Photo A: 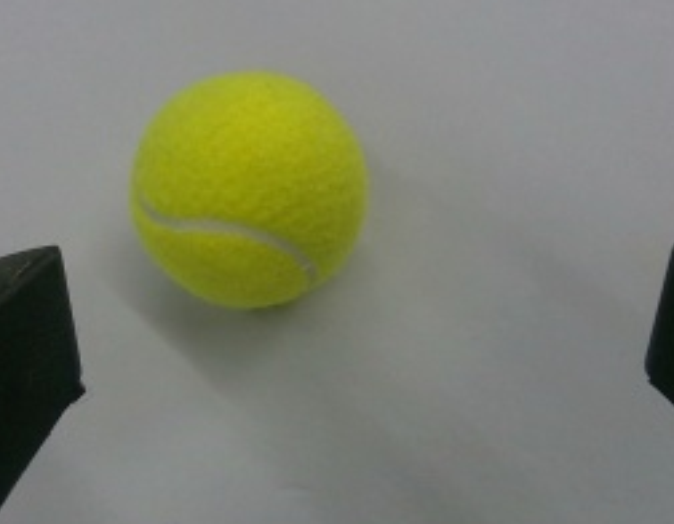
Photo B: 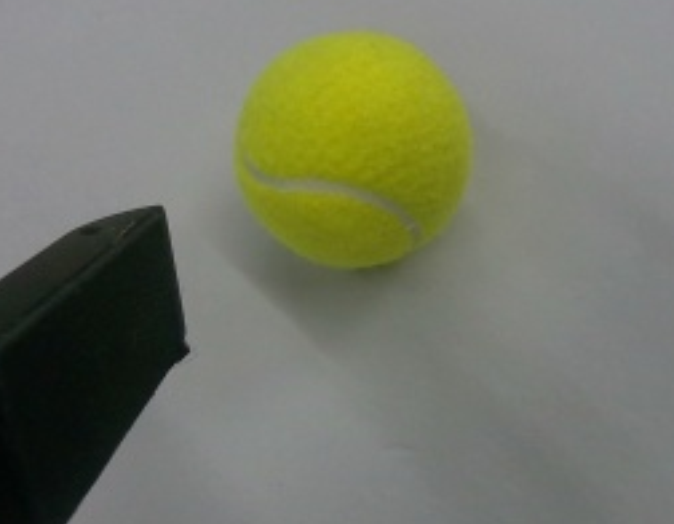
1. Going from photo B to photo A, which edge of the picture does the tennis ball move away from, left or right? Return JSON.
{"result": "right"}
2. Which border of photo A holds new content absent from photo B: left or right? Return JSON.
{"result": "right"}
